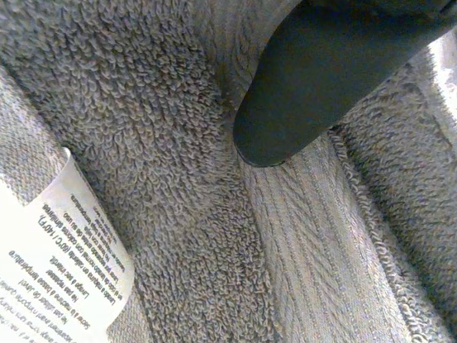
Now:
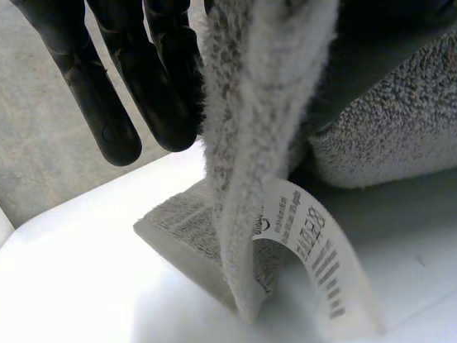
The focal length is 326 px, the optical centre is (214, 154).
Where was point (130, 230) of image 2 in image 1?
out of view
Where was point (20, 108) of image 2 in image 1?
out of view
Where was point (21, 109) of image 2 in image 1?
out of view
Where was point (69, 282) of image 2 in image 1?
out of view
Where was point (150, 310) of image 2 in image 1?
out of view
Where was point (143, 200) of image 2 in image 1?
out of view
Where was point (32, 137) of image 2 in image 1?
out of view
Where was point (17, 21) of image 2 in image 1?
out of view
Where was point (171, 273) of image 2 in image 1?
out of view
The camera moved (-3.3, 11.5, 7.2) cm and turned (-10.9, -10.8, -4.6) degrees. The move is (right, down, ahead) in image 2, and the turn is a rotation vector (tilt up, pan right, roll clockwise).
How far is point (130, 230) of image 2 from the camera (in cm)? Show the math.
Same point in image 1: out of view, so can't triangulate
Depth by eye ≈ 37.9 cm
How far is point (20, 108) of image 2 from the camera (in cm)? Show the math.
Same point in image 1: out of view, so can't triangulate
Depth by eye ≈ 57.9 cm
